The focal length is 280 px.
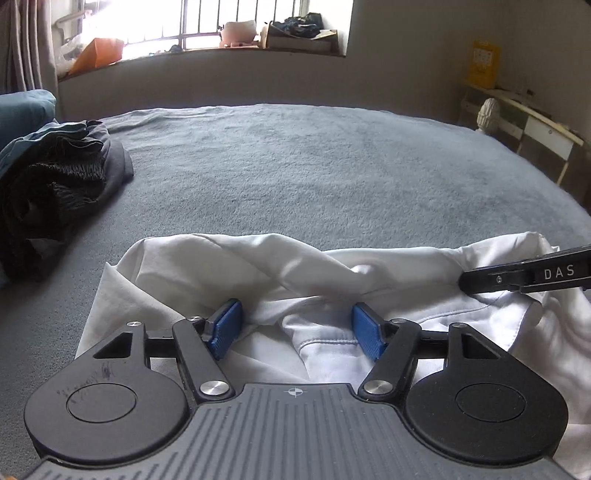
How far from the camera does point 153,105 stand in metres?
1.024

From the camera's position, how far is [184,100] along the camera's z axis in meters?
1.061

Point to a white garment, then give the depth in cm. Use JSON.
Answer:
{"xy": [258, 258], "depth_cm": 15.5}

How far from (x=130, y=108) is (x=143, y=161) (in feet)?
3.243

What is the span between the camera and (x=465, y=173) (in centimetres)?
41.6

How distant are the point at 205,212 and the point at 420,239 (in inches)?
8.42

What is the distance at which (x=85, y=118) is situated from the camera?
3.066 ft

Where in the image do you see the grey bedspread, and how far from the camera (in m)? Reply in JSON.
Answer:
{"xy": [314, 166], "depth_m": 0.361}

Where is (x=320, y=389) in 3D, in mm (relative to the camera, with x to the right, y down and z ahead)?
(5, 37, 63)

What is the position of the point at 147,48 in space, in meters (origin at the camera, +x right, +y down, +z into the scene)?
(-1.015, -1.301, 1.299)

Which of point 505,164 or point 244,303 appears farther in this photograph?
point 505,164

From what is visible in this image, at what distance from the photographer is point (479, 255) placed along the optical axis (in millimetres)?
189

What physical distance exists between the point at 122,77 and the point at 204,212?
47.34 inches

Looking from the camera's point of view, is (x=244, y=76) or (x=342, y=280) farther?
(x=244, y=76)

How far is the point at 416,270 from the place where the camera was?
0.564 ft

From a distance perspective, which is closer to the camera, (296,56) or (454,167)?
(454,167)

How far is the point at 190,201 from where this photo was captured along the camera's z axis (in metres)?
0.277

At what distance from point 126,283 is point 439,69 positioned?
5.394 ft

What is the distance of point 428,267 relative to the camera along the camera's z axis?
17.4 cm

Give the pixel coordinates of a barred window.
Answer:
[207,26]
